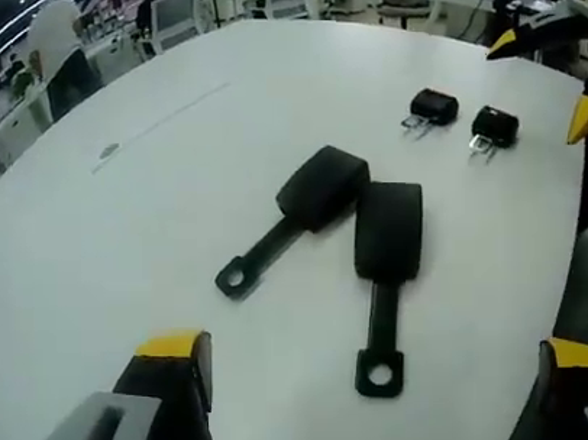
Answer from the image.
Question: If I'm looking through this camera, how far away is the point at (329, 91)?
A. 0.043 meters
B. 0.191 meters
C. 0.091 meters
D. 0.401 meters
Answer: D

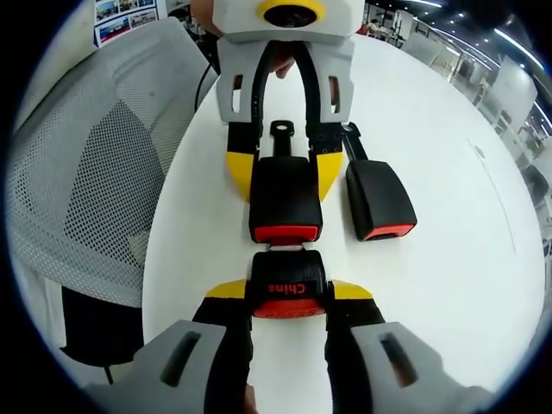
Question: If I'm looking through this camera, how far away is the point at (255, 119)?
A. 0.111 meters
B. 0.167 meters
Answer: A

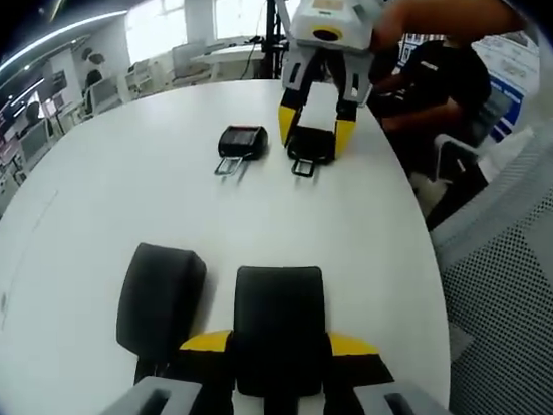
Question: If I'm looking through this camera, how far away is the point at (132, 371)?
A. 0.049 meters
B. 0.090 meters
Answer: B

